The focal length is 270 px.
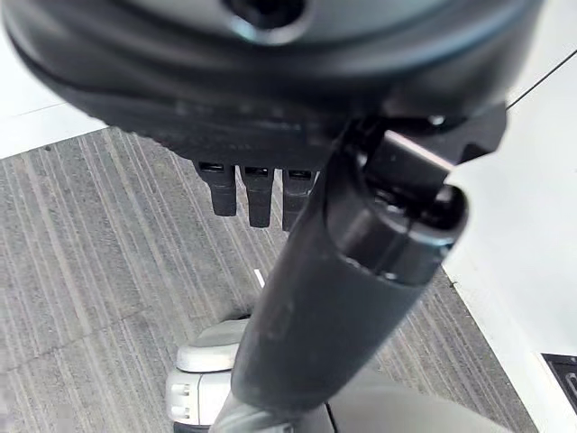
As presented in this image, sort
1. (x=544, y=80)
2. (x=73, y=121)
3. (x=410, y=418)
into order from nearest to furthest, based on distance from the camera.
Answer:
(x=410, y=418) → (x=544, y=80) → (x=73, y=121)

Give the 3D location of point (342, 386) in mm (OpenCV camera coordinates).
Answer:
(11, 44, 77)

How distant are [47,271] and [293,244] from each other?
0.691 meters

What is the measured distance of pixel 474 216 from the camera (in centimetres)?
59.2

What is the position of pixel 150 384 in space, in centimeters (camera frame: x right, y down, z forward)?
(-28.6, 29.5, 51.3)

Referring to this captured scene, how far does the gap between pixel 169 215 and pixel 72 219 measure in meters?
0.189

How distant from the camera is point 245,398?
0.089 metres

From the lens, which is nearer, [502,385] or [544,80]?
[544,80]

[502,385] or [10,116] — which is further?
[502,385]

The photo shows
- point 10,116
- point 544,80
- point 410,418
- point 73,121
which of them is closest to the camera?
point 410,418

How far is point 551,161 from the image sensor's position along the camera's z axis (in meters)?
0.407

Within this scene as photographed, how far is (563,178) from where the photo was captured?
404 mm

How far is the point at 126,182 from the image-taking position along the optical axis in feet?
1.976

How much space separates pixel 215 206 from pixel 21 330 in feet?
2.058

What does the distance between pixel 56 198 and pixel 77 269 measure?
0.524ft

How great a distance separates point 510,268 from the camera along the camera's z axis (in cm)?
57.1

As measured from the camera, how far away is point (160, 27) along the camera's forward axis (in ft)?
0.130

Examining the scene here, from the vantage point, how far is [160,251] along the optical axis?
22.81 inches

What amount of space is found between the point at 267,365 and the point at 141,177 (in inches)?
25.94

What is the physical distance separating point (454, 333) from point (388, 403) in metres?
0.654

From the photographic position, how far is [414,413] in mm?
76

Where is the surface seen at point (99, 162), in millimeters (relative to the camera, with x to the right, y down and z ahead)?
(-450, -144, 605)

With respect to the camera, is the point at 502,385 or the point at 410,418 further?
the point at 502,385
